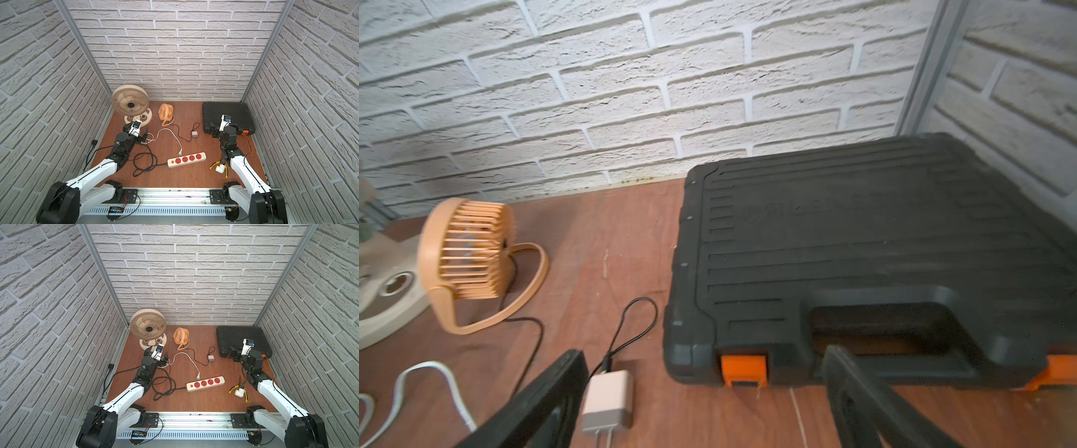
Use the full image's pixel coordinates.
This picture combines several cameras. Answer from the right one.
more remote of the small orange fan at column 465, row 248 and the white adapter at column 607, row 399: small orange fan
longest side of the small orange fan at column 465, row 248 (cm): 18
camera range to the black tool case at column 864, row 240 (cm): 25
